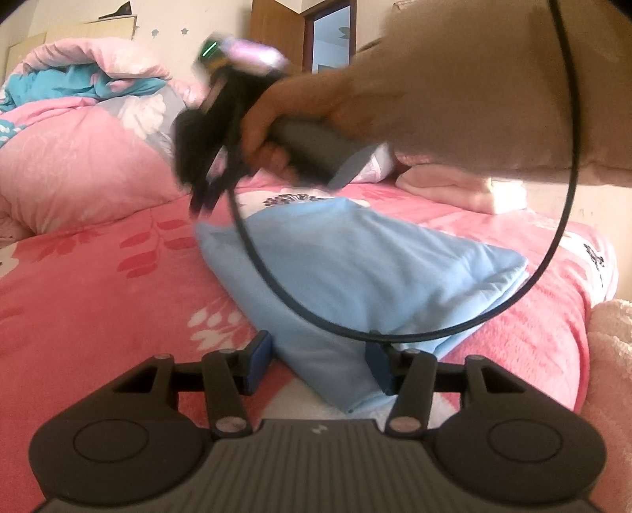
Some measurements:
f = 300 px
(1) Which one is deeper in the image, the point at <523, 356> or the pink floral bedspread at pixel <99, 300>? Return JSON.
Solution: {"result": "pink floral bedspread at pixel <99, 300>"}
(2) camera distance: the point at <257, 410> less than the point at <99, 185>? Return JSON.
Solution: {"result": true}
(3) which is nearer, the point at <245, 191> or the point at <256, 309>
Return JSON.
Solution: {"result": "point at <256, 309>"}
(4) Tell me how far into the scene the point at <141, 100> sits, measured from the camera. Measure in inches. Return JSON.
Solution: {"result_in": 16.4}
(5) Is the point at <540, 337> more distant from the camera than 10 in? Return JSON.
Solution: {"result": false}
